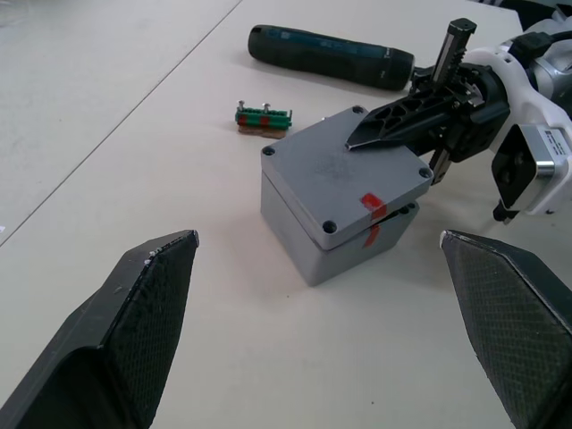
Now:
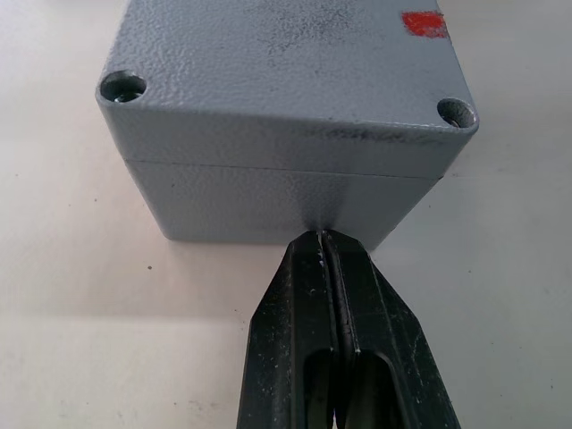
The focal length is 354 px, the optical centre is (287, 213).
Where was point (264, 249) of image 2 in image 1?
[345, 304]
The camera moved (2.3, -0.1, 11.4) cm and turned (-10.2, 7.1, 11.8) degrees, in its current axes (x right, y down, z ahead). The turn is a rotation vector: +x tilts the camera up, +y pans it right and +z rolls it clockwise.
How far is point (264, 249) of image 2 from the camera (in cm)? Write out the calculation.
Match in image 1: (345, 304)
Lens distortion: small
Without the rotation = (345, 304) rotated by (10.2, -7.1, -11.8) degrees = (310, 230)
Disparity in x = 310 - 264 = 46 px
Pixels from centre = 310 - 287 = 23 px
Depth = (focal length · move right - pixels from centre · move ahead) / disparity = (354 · 2.3 - 23 · 11.4) / 46 = (814.2 - 262.2) / 46 = 552 / 46 = 12.0 cm
